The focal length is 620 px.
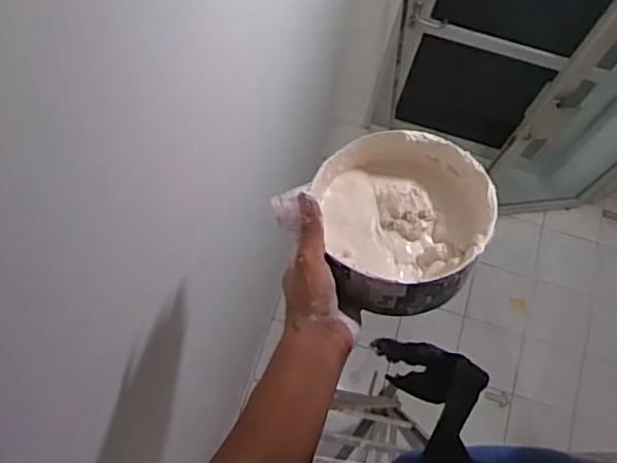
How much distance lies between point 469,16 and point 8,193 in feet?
7.396

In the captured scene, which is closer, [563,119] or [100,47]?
[100,47]

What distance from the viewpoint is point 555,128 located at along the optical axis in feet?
7.061

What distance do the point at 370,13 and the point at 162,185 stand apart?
193.9 cm

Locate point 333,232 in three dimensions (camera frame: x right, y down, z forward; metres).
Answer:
(0.026, 0.001, 0.625)

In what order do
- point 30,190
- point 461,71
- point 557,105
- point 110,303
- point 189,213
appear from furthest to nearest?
1. point 461,71
2. point 557,105
3. point 189,213
4. point 110,303
5. point 30,190

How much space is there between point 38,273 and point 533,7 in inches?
91.42

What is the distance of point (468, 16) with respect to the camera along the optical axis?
7.772ft

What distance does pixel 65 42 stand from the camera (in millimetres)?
521

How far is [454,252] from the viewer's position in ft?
1.984

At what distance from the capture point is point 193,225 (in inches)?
30.53

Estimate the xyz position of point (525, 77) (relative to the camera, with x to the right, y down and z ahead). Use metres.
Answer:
(0.894, -0.632, 2.530)

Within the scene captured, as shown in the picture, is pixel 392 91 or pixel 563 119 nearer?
pixel 563 119

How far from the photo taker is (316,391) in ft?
1.721

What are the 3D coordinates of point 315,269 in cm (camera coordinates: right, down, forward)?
(0.6, 3.3, 54.2)

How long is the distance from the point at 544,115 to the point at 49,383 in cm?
199.5

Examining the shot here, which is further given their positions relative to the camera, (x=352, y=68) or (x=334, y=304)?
(x=352, y=68)

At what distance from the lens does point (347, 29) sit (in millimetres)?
2432

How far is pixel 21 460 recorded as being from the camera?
507 mm

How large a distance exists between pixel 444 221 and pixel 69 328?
14.79 inches

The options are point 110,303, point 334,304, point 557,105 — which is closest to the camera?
point 334,304

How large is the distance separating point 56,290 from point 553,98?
6.261 ft

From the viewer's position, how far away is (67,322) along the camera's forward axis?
532 mm
